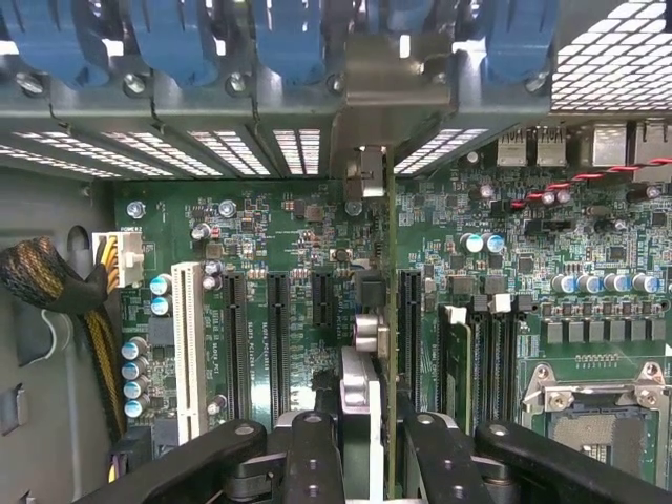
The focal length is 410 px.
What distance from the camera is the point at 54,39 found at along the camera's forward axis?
2.72 inches

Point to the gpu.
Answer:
(390, 240)

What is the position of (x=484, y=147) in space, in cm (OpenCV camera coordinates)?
(6.7, -4.9, 18.5)

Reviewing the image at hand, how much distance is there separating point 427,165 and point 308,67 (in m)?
0.093

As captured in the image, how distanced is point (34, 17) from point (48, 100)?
18mm

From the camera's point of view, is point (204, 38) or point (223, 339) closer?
point (204, 38)

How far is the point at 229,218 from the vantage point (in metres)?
0.192

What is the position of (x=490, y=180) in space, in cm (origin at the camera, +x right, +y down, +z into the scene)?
(7.4, -3.6, 19.5)

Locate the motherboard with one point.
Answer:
[263, 240]

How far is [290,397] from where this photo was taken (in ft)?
0.648

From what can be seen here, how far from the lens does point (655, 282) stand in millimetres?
196

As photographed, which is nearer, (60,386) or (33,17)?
(33,17)

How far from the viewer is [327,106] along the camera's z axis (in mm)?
85

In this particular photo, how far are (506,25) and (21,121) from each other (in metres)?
0.097

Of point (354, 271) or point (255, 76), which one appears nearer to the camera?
point (255, 76)

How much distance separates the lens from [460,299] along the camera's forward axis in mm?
198

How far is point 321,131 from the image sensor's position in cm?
10.1

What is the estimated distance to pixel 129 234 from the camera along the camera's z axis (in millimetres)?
178
